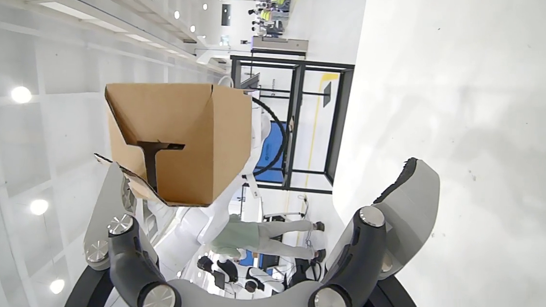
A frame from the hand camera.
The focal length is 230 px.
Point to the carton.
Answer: (199, 137)
